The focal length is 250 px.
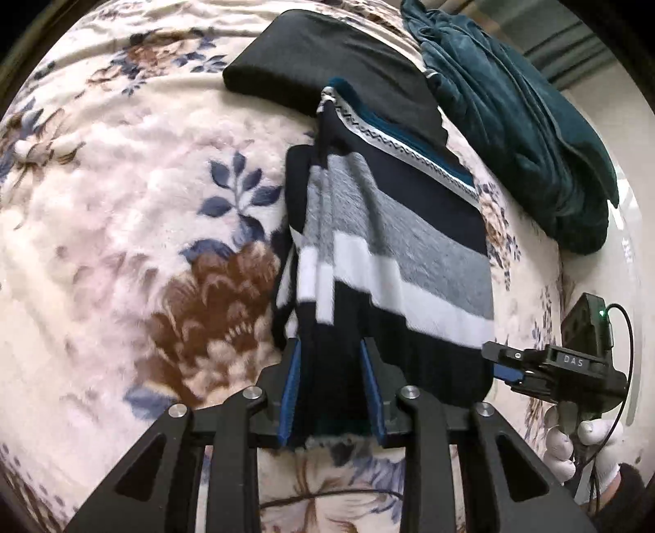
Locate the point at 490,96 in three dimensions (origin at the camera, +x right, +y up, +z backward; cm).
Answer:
(35.2, 40.0, -35.8)

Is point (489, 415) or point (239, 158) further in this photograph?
point (239, 158)

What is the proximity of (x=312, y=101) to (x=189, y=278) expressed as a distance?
21.6 cm

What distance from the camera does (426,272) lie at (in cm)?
18.2

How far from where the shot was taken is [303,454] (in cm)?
15.6

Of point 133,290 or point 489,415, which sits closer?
point 489,415

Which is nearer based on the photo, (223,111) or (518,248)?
(223,111)

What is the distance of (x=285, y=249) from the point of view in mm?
189

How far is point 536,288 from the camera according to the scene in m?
0.43

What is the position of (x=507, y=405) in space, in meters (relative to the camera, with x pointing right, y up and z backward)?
(0.294, -0.210, -0.302)

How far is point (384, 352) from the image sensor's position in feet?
0.49

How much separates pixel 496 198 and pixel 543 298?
283mm

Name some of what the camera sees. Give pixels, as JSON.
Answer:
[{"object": "sweater", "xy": [393, 230]}]

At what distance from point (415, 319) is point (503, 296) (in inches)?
11.02

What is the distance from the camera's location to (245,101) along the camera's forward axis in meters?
0.21

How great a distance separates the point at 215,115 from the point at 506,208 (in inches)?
20.76

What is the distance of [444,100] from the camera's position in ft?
1.25

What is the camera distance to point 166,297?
0.14 meters
